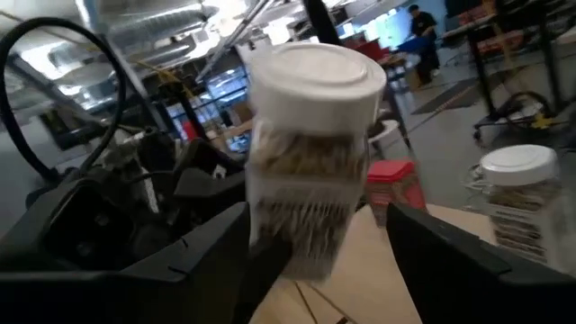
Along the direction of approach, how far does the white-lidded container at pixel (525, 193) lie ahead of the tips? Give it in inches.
3.8
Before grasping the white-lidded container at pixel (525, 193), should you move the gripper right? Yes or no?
Yes
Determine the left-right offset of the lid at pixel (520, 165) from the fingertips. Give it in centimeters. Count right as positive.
+16.1
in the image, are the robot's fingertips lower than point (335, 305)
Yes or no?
No
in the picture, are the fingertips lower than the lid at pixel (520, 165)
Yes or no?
Yes
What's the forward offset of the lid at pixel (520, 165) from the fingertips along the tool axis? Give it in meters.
0.105
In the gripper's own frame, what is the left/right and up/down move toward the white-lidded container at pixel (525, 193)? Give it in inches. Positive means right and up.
(+6.4, -1.6)
